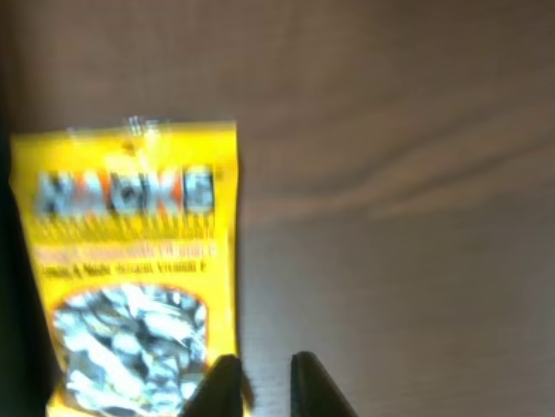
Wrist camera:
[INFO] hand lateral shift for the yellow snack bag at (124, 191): Left: 6.9 centimetres
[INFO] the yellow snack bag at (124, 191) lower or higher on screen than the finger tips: Higher
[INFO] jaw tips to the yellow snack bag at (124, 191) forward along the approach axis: 14.3 centimetres
